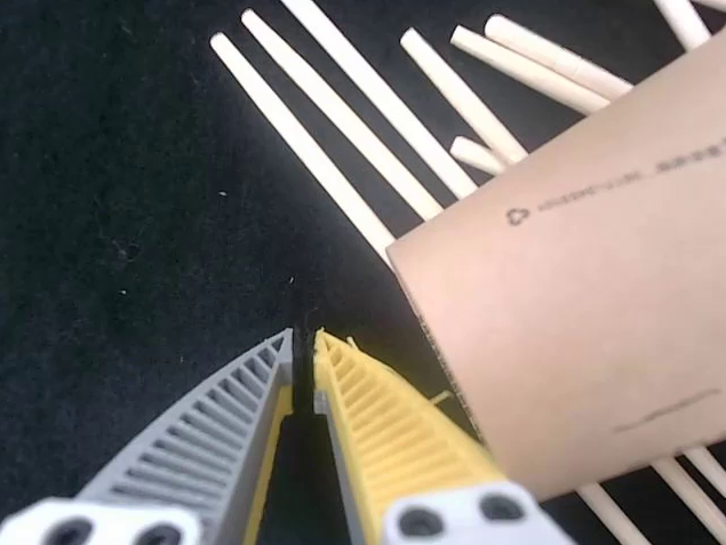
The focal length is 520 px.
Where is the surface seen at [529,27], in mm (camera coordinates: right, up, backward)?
(46, 68, -145)

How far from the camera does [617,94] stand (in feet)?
0.463

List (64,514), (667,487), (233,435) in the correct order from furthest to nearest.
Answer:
(667,487) → (233,435) → (64,514)

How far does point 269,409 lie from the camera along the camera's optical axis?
109mm

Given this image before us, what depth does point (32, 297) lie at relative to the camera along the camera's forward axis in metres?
0.144

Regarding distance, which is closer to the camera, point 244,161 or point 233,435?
point 233,435

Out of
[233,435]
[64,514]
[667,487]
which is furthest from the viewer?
[667,487]

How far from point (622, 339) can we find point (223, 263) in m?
0.102

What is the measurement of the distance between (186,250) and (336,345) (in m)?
0.052

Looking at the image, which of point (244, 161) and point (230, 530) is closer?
point (230, 530)

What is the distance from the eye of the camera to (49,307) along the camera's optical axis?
144mm

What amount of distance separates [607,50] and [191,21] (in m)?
0.117

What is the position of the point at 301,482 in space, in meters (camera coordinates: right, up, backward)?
(-0.017, -0.058, -0.145)

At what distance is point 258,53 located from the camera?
5.73 inches

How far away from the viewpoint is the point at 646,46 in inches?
5.73

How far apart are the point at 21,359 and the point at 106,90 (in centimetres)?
7.9

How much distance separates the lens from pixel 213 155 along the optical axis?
145 millimetres

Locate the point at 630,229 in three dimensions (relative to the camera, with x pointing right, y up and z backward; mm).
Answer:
(42, 7, -83)

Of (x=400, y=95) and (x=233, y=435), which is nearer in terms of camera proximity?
(x=233, y=435)

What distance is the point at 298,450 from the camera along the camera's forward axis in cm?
14.4

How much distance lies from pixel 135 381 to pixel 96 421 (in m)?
0.016

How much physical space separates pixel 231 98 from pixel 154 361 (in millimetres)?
77

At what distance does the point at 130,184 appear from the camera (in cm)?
14.5
